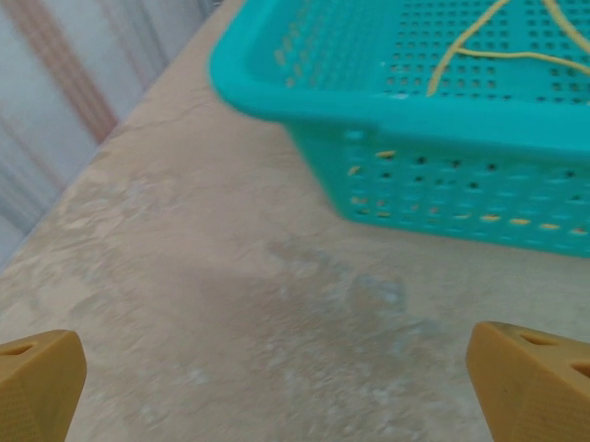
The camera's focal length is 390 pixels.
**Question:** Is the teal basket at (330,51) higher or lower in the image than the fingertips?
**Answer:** higher

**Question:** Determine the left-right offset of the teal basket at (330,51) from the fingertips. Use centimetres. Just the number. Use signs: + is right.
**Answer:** 3.2

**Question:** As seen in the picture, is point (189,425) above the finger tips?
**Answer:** no

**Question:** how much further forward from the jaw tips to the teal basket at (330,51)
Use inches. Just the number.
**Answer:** 6.1

